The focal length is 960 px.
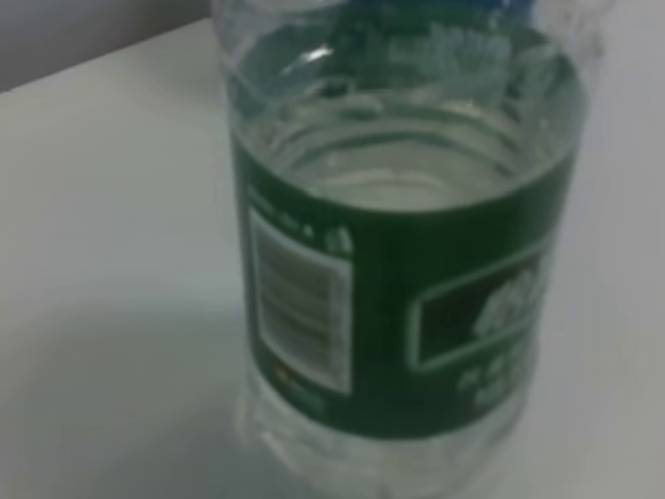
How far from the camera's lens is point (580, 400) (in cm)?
33.4

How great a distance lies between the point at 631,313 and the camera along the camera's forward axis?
365 mm

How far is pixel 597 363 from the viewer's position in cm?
34.7

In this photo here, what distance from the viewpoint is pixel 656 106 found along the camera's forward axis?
45.6cm

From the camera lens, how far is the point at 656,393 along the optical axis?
337 millimetres

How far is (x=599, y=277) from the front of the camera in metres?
0.38
